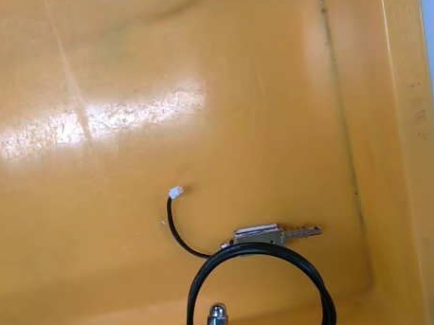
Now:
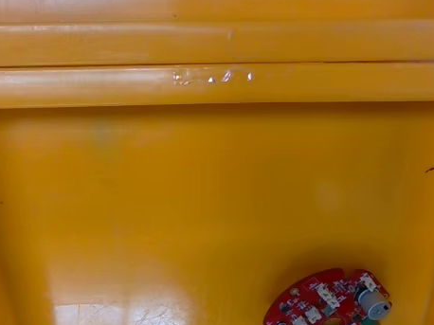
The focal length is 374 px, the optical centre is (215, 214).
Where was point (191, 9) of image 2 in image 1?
out of view
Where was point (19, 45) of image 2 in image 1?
out of view
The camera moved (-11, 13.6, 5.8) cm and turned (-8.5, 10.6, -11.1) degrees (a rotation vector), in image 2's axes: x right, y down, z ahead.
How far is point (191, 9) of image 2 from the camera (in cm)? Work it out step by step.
Same point in image 1: out of view, so can't triangulate
Depth ≈ 19.5 cm
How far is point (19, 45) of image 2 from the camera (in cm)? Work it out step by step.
Same point in image 1: out of view, so can't triangulate
Depth ≈ 14.1 cm
